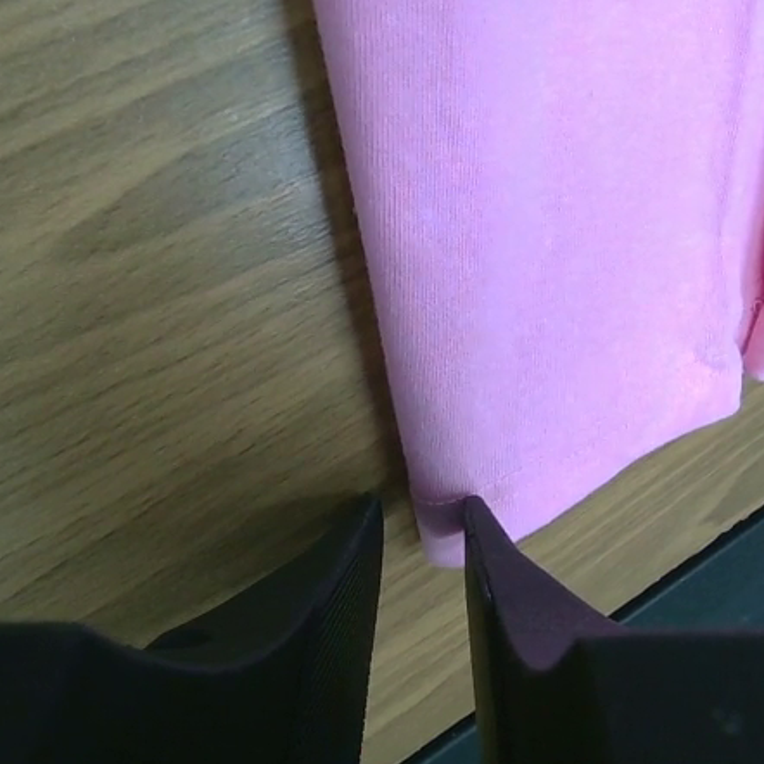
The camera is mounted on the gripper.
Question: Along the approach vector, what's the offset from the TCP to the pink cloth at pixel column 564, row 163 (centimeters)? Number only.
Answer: 3.7

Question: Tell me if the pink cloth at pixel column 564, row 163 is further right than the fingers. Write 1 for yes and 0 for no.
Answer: 1

